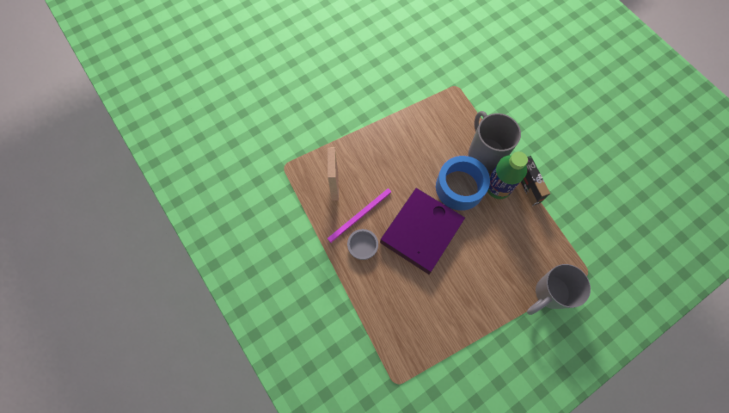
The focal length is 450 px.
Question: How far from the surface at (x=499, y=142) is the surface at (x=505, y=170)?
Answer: 14.4 cm

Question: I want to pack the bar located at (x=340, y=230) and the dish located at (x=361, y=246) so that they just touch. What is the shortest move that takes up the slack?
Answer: 1.7 cm

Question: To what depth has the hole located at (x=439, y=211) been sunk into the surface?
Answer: 0.8 cm

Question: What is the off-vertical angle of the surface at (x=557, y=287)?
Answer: 90°

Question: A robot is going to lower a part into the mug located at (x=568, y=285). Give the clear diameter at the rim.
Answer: 7.5 cm

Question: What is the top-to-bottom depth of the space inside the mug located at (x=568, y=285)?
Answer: 7.1 cm

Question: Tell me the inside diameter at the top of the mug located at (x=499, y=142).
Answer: 7.8 cm

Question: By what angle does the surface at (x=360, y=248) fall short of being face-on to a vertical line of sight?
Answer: 0°

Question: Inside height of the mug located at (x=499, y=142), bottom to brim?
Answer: 9.4 cm

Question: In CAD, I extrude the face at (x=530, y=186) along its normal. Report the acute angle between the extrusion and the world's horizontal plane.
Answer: 0°

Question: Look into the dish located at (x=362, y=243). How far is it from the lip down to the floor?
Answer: 1.5 cm

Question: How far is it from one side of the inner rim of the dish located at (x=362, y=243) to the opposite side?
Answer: 5.2 cm

